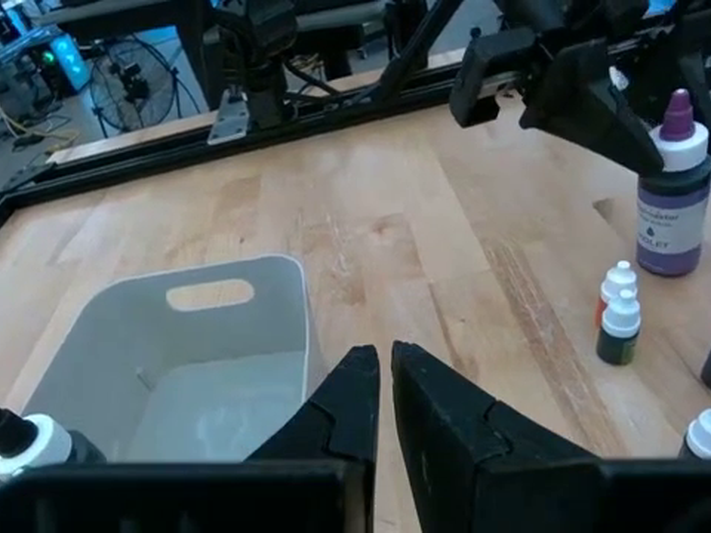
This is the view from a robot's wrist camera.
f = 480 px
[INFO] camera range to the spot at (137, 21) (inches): 36
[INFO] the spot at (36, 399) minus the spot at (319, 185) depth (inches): -10
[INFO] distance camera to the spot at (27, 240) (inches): 21
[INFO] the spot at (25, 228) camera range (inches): 22
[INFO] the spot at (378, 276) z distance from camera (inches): 15
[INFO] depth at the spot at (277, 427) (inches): 11
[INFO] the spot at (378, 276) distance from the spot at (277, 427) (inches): 6
